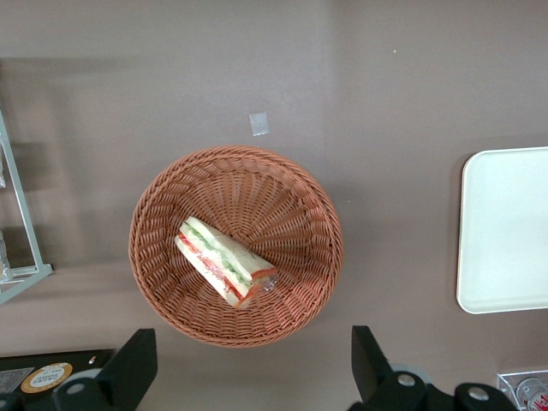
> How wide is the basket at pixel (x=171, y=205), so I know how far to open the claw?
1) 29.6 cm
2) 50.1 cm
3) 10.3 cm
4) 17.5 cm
1
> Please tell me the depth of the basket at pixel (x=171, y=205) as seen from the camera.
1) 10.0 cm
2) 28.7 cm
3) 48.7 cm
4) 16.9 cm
3
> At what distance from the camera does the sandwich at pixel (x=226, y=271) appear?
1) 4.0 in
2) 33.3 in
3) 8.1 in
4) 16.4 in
4
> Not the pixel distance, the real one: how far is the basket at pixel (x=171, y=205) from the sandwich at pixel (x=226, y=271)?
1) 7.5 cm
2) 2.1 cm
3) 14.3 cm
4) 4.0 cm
3
